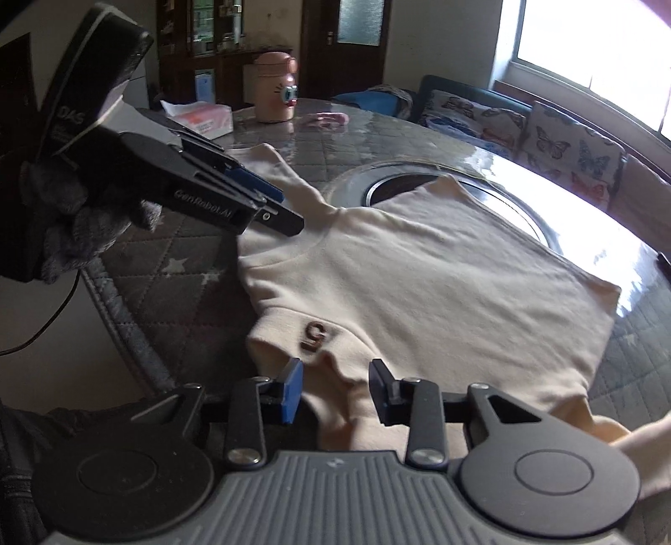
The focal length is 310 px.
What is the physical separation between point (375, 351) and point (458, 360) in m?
0.056

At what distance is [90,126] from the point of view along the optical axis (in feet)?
0.332

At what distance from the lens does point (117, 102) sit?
129 mm

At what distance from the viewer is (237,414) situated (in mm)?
71

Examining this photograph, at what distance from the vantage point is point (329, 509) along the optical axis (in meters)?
0.042

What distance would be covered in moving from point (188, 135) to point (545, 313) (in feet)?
1.077

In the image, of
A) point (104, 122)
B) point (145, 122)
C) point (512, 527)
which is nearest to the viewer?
point (512, 527)

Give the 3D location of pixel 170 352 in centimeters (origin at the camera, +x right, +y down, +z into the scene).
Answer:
(-11.4, 4.3, 18.9)

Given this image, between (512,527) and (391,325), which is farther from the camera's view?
(391,325)

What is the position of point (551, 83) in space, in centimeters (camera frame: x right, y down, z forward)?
(166.1, -159.2, 155.4)

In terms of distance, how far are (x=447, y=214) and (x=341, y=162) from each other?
17.3 centimetres

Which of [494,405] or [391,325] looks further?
[391,325]

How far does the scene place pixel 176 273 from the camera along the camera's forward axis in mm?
243

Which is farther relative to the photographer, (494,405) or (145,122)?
(145,122)

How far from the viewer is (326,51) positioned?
221.5cm

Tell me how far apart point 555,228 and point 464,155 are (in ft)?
0.773

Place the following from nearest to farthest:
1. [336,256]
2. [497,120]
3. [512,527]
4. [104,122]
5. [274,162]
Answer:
[512,527], [104,122], [336,256], [274,162], [497,120]

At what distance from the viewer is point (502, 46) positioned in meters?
1.372

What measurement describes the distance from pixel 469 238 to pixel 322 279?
0.177m

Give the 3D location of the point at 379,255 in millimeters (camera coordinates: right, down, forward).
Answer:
(38, -30, 263)

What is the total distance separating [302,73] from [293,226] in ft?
9.265

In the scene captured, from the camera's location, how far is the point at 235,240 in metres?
0.279

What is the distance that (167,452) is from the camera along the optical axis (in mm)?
51
